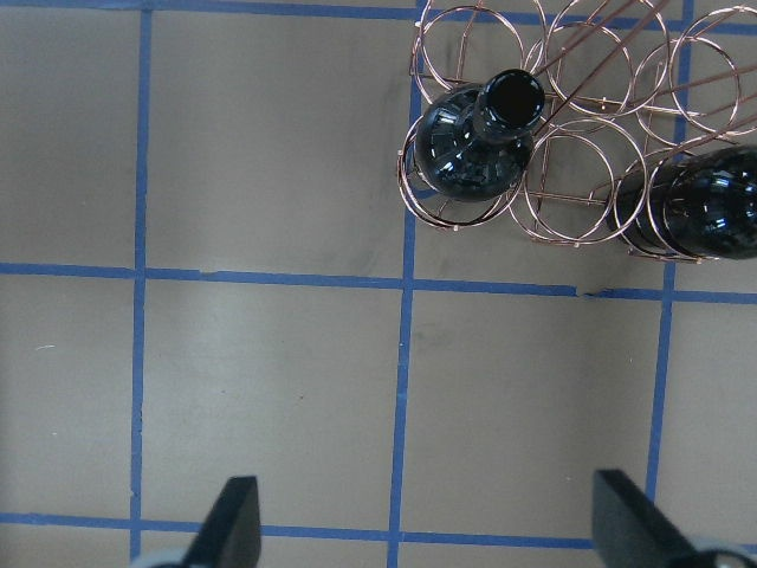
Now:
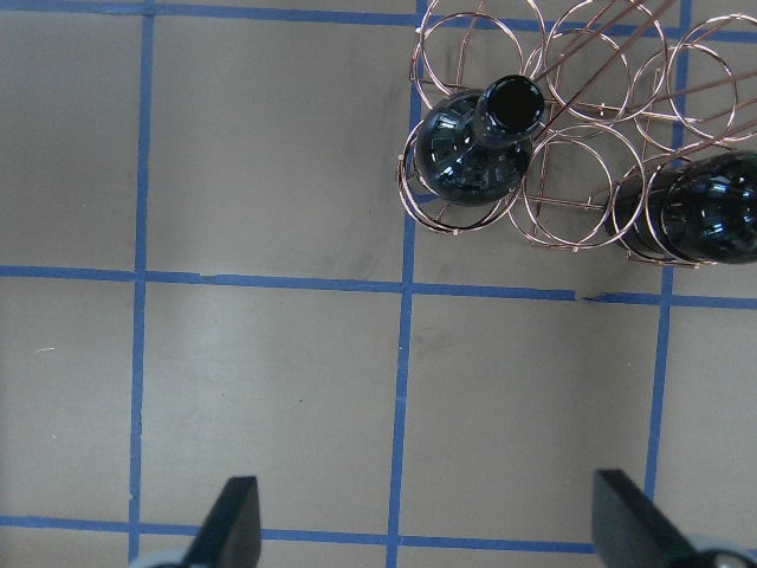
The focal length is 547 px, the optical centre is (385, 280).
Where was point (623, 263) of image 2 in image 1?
[625, 258]
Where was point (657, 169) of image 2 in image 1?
[659, 164]
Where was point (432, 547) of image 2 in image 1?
[433, 543]
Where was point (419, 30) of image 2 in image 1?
[418, 24]
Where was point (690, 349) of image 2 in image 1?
[692, 345]
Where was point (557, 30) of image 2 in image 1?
[558, 23]
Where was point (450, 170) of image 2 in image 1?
[449, 166]
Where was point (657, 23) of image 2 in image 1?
[658, 15]
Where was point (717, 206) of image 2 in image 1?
[719, 201]
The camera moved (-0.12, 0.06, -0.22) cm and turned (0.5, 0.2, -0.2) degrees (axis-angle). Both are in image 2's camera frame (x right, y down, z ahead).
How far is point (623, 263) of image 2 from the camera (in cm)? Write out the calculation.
Match in image 1: (625, 258)
Lens distortion: small
With the camera's turn undone = (625, 258) rotated by (-0.5, -0.2, 0.2) degrees = (623, 264)
Disparity in y = 264 - 263 = 1 px, too small to triangulate
Estimated depth: about 49.8 cm
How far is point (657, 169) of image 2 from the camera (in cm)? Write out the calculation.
Match in image 1: (659, 164)
Lens distortion: small
With the camera's turn undone = (659, 164) rotated by (-0.5, -0.2, 0.2) degrees = (657, 170)
Disparity in y = 170 - 169 = 1 px, too small to triangulate
Estimated depth: about 38.8 cm
